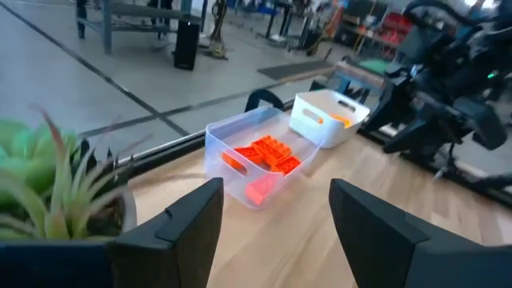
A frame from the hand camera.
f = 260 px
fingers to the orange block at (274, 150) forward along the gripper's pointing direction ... 14.3 inches
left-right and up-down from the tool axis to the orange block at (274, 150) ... 0.8 inches right and 4.7 inches down
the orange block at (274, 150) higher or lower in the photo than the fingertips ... higher
